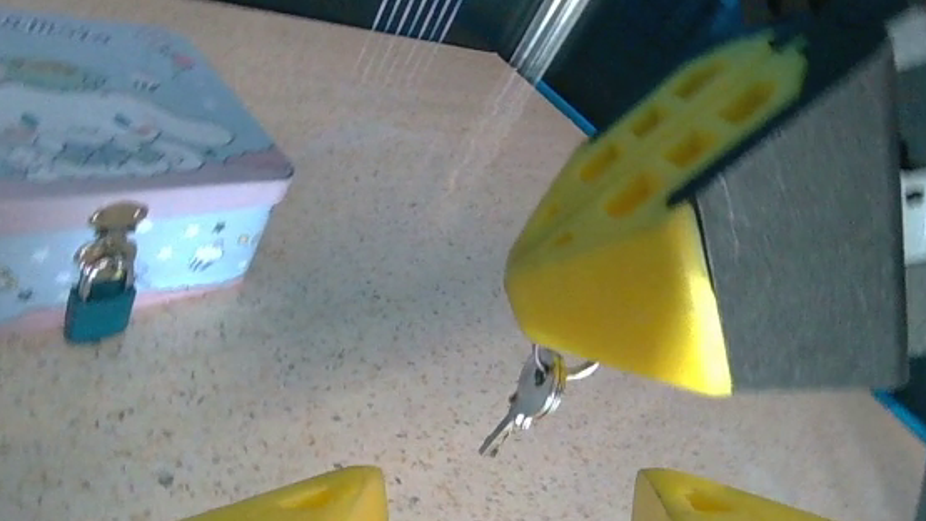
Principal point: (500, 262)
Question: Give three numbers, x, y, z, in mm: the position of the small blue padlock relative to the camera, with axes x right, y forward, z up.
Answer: (-165, 266, -15)

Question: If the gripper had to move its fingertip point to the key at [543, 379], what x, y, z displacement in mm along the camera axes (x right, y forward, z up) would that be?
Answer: (7, 37, 11)

